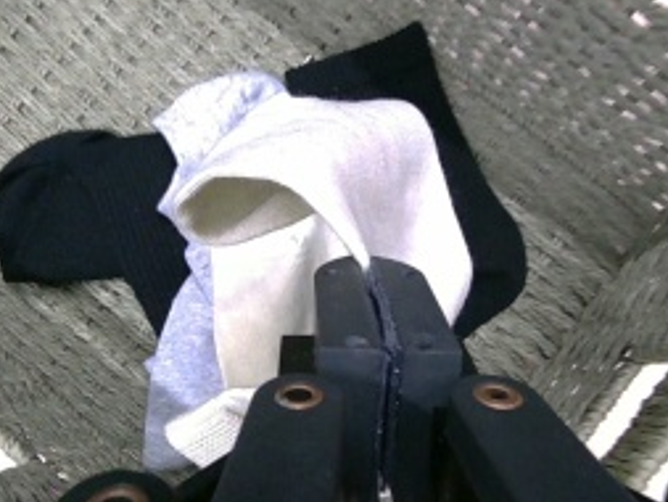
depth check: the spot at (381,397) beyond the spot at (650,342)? No.
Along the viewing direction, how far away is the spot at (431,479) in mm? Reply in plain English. Maybe 83 millimeters.
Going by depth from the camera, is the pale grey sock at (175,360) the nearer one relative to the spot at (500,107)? Yes.
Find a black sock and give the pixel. (85,223)
